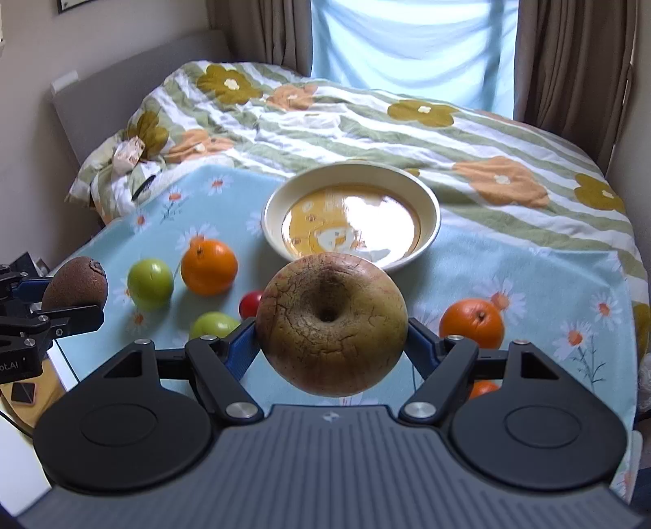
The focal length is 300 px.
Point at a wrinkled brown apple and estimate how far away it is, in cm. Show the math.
Position in the image: (330, 320)
Edge pixels: (259, 307), (404, 342)
Apparent size = √((404 - 259)² + (342 - 307)²) = 149 px
Physical size ≈ 6.1 cm
Distance from the camera = focal length · physical size / apparent size = 300 · 6.1 / 149 = 12.3 cm
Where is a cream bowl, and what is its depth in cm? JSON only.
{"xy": [405, 188], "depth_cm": 37.7}
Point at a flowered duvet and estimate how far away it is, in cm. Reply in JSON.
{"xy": [507, 180], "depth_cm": 72.1}
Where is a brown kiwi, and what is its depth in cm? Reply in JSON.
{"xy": [77, 283], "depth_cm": 14.0}
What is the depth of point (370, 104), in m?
1.089
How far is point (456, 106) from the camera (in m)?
1.070
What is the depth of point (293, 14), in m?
1.268
